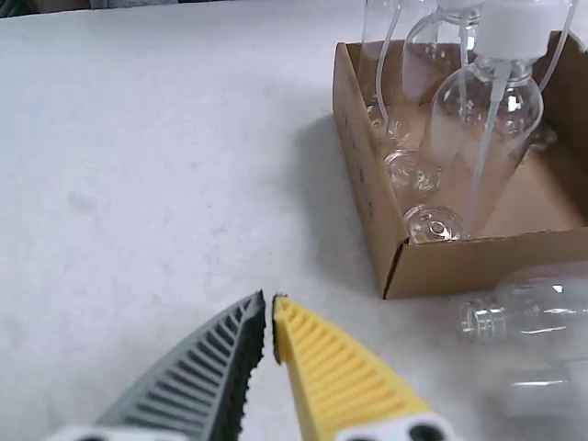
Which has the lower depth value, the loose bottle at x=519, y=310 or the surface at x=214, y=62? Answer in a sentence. That would be the loose bottle at x=519, y=310.
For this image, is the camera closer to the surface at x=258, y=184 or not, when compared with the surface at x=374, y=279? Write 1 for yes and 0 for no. 0
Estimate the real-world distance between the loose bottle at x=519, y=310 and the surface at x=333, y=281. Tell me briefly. approx 9.1 cm
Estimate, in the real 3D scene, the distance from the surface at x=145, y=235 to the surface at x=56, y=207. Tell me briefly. Around 5.9 cm.
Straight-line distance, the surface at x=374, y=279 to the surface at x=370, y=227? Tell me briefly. Roughly 2.7 cm in a straight line.
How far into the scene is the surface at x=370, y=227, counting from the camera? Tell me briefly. Looks like 21.5 cm.
